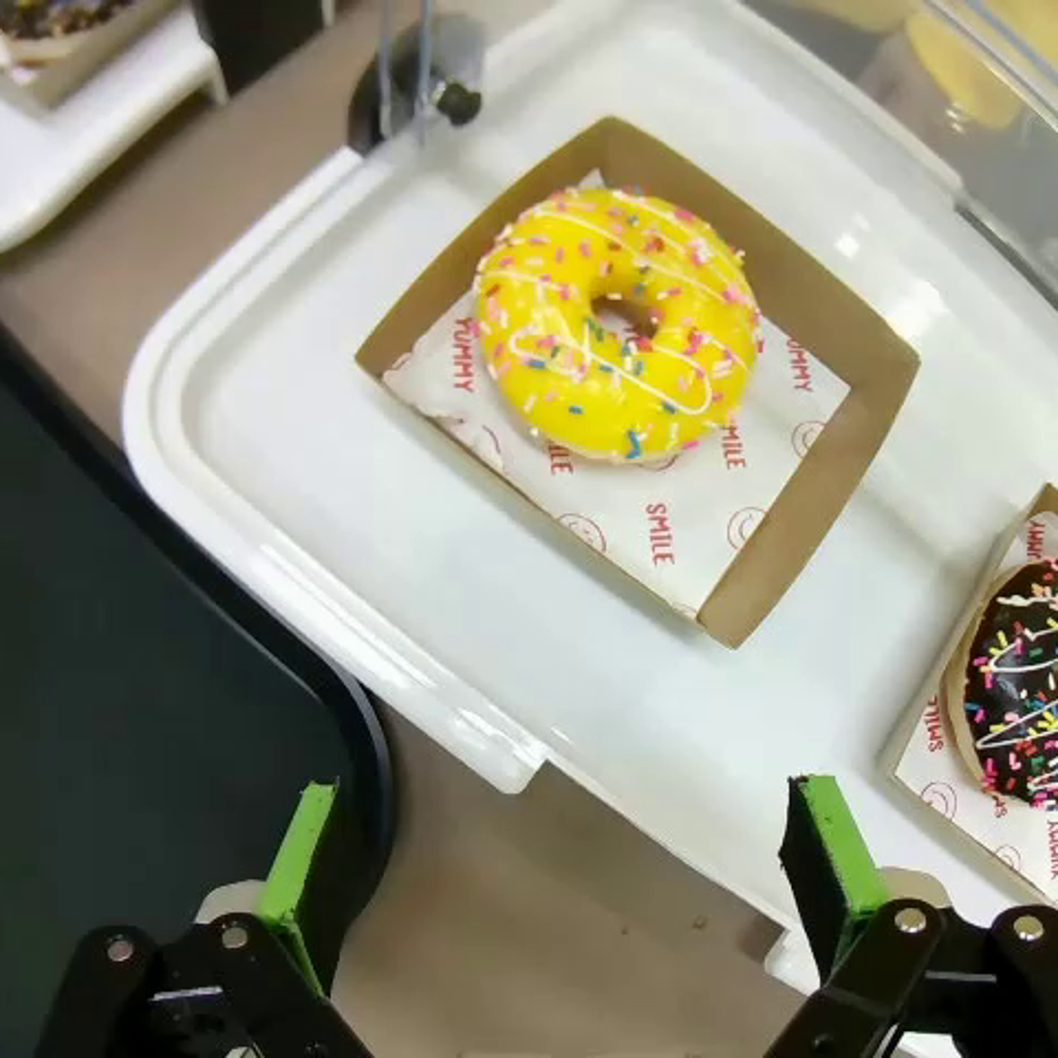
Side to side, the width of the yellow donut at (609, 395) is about 8.9 centimetres.
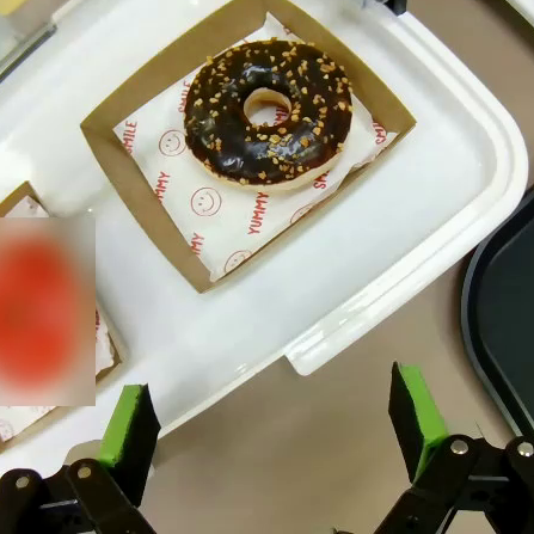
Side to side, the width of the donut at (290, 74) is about 8.9 centimetres.
